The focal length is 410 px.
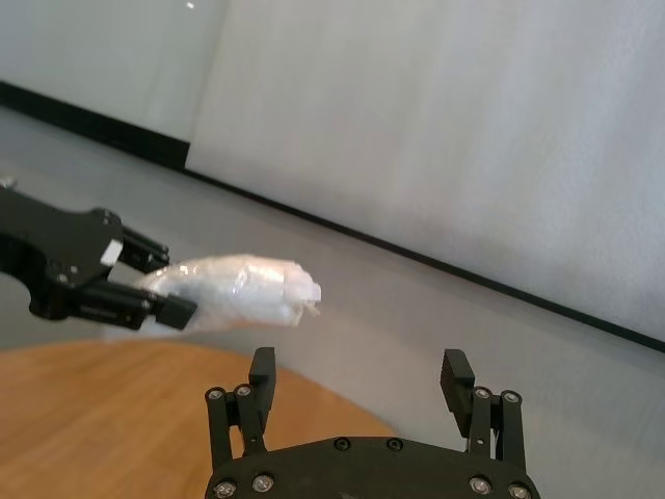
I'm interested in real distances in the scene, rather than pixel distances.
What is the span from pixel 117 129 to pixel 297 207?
0.432 metres

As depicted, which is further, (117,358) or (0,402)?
(117,358)

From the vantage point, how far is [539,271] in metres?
0.493

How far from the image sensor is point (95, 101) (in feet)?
2.726

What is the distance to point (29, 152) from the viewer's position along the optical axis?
93.3cm

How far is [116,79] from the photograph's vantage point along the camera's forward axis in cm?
80.4

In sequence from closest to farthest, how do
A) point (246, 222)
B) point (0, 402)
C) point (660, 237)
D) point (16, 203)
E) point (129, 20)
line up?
point (16, 203) → point (0, 402) → point (660, 237) → point (246, 222) → point (129, 20)

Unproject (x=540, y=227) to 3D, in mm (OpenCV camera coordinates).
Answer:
(251, -30, 491)

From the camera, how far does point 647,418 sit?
46.7 cm

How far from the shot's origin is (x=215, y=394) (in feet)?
0.467

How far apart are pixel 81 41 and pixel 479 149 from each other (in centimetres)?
83.7

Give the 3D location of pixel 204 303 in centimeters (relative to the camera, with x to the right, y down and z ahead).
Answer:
(-7.8, 3.1, 24.9)

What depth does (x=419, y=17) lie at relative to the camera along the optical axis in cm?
54.7

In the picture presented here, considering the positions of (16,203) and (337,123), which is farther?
(337,123)

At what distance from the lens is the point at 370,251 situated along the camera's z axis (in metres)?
0.602

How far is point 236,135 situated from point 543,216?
473 mm

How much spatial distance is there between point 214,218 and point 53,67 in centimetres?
55.1

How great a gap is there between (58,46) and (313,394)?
90.0 centimetres

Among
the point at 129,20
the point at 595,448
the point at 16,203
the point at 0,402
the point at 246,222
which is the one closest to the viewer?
the point at 16,203

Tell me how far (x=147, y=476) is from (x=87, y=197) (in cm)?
67.6

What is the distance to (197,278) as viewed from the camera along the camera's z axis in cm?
24.8

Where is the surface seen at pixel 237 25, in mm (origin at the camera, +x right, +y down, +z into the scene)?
(-155, -370, 664)

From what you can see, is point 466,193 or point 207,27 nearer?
point 466,193
